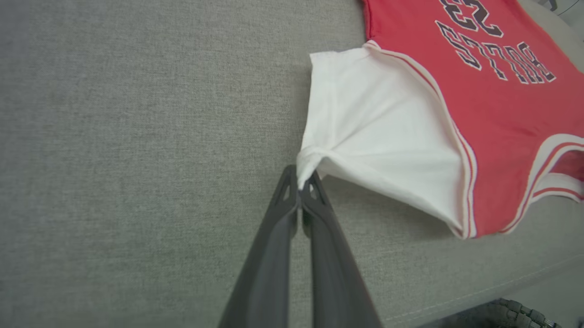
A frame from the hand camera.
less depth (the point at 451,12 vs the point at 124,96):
The point at 124,96
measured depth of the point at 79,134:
119 mm
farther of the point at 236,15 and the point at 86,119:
The point at 236,15
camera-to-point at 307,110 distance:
158 mm
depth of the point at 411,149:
153 mm
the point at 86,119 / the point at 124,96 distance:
23 mm
